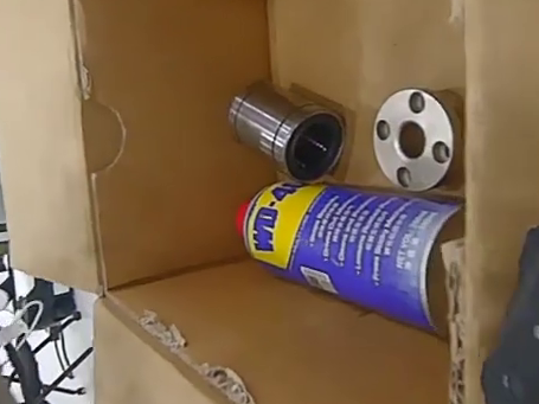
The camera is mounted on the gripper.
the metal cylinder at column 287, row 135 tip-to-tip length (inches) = 3
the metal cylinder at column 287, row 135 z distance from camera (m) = 0.36
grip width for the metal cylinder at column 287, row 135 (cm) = 4
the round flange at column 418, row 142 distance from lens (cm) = 32
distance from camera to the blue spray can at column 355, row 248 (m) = 0.30
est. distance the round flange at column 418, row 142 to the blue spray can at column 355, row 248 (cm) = 7
